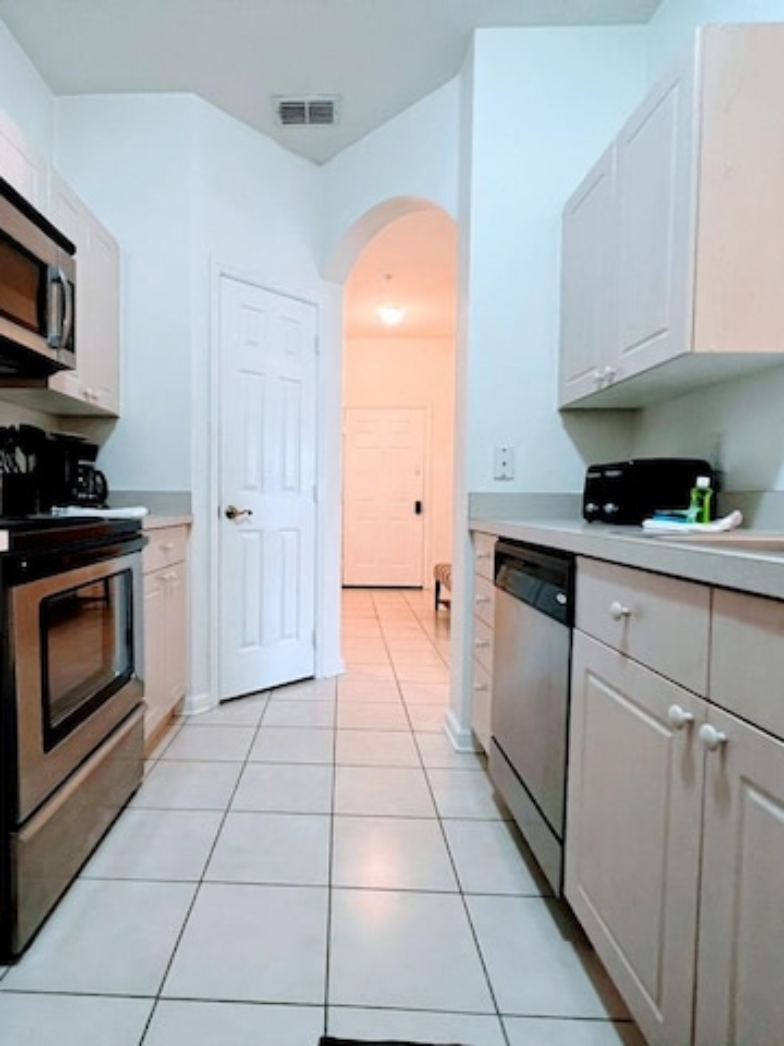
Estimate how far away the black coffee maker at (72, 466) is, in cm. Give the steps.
Endpoints: (65, 432), (65, 506)
Actual size ~ 28.4 cm
Size in the image = 506 - 432 = 74 px
Focal length ~ 600 px
Depth = focal length * actual size / size in the image = 600 * 28.4 / 74 = 230.3 cm
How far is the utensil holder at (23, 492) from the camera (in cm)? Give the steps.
Endpoints: (20, 472), (20, 517)
Actual size ~ 15.8 cm
Size in the image = 517 - 472 = 45 px
Depth = focal length * actual size / size in the image = 600 * 15.8 / 45 = 210.7 cm
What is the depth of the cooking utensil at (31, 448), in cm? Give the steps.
Endpoints: (30, 425), (30, 472)
Actual size ~ 17.1 cm
Size in the image = 472 - 425 = 47 px
Depth = focal length * actual size / size in the image = 600 * 17.1 / 47 = 218.3 cm
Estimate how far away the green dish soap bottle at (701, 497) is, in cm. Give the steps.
Endpoints: (702, 475), (699, 524)
Actual size ~ 13.8 cm
Size in the image = sqrt((702 - 699)**2 + (524 - 475)**2) = 49 px
Depth = focal length * actual size / size in the image = 600 * 13.8 / 49 = 169.0 cm
